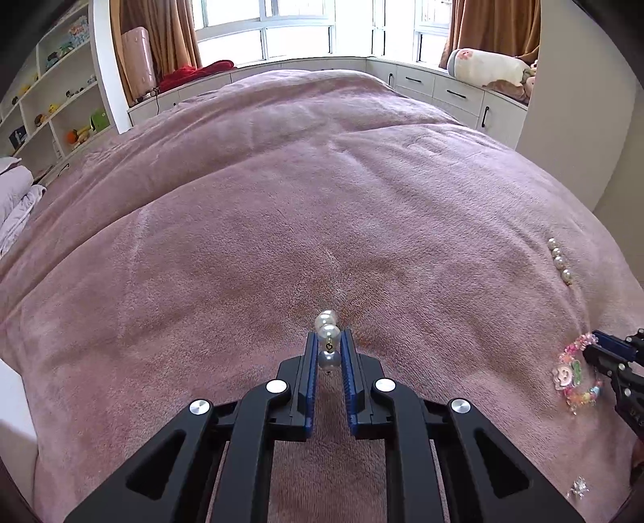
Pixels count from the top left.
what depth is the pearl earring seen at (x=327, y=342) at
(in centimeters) Approximately 11.2 cm
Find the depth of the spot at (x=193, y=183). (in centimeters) Approximately 25.8 cm
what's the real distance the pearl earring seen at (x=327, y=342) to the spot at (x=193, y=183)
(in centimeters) Approximately 26.3 cm
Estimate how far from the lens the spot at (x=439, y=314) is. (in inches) Approximately 5.6 in
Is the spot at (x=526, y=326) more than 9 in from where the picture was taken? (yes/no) No
